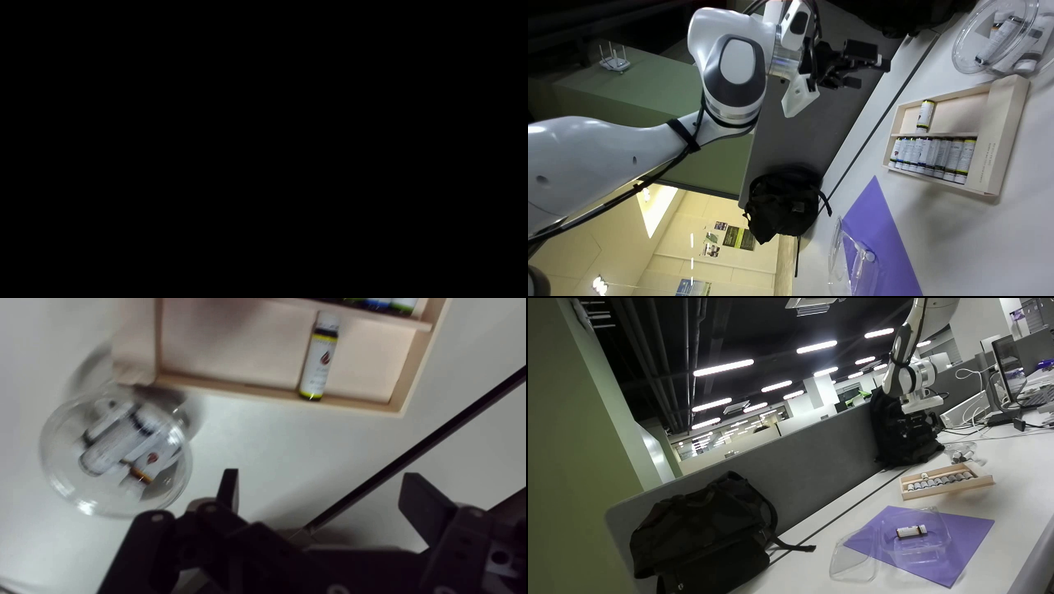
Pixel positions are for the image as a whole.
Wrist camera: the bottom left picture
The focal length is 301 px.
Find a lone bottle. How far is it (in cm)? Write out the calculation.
Location: (319, 363)
Edges: (307, 352), (332, 358)
Size in pixels = √((332 − 307)² + (358 − 352)²) = 26 px
True size ≈ 2.5 cm
Depth = focal length × true size / size in pixels = 301 × 2.5 / 26 = 28.9 cm
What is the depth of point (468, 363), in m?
0.323
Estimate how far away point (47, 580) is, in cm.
39.6
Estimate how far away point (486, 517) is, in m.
0.113
